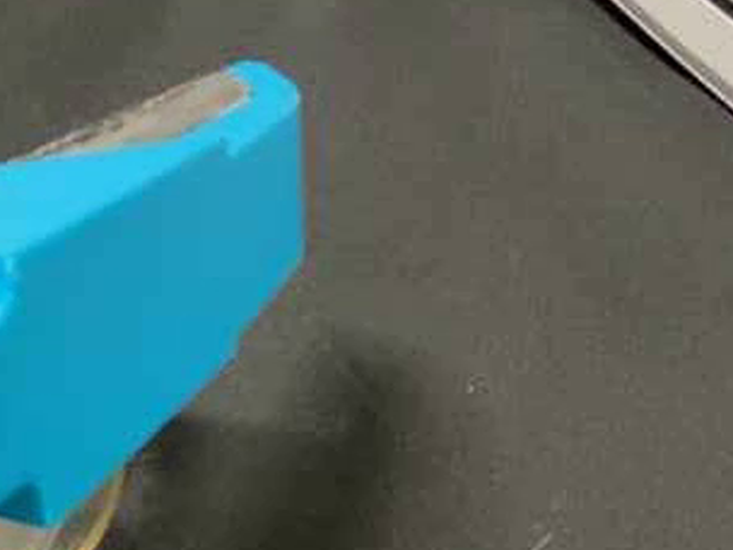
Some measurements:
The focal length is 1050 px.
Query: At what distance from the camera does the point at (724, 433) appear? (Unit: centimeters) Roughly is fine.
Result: The depth of the point at (724, 433) is 24 cm.
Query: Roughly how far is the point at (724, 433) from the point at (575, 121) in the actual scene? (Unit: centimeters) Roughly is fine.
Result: The real-world distance between the point at (724, 433) and the point at (575, 121) is approximately 11 cm.
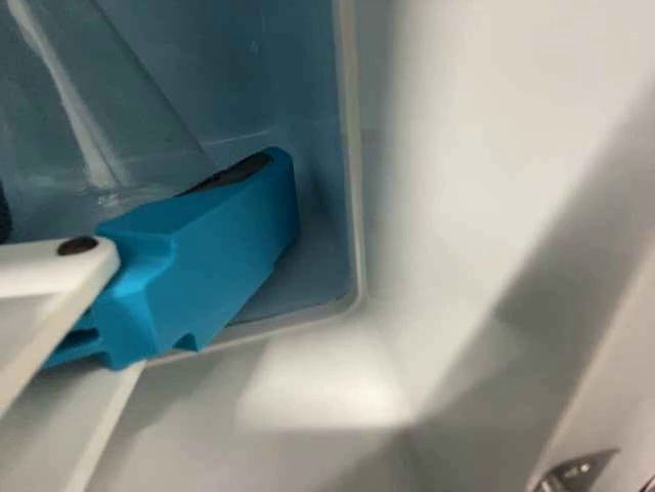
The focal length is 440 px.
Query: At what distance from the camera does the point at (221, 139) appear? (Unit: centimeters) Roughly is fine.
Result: The depth of the point at (221, 139) is 18 cm.
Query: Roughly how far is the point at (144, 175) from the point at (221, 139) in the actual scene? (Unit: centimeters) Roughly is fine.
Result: The real-world distance between the point at (144, 175) and the point at (221, 139) is approximately 3 cm.
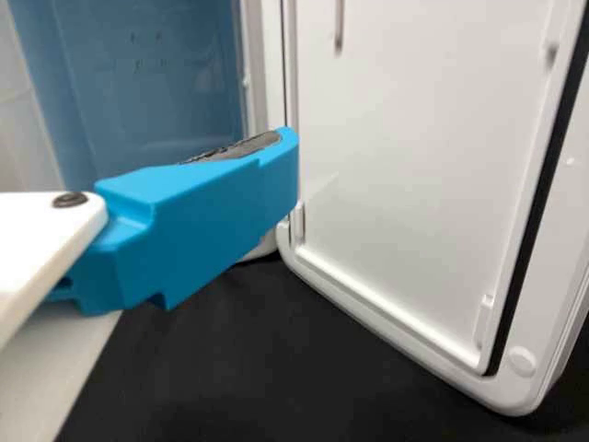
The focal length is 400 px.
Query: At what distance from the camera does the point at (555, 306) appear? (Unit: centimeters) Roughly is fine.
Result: The depth of the point at (555, 306) is 21 cm.
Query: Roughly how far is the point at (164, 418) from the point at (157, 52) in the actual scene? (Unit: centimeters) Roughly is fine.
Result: The real-world distance between the point at (164, 418) and the point at (157, 52) is approximately 44 cm.
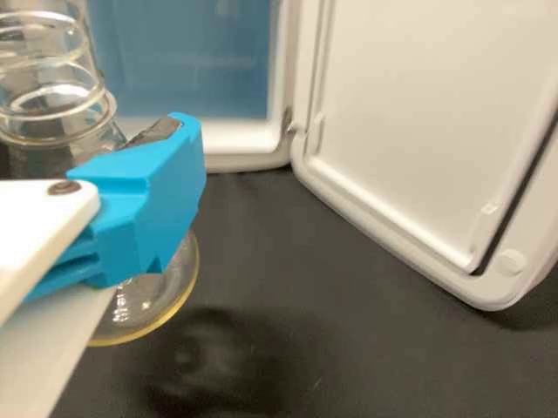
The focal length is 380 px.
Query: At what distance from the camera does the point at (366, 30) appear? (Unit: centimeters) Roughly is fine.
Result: The depth of the point at (366, 30) is 31 cm.
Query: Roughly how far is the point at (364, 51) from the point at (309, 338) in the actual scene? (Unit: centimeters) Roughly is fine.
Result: The real-world distance between the point at (364, 51) and the point at (309, 338) is approximately 23 cm.
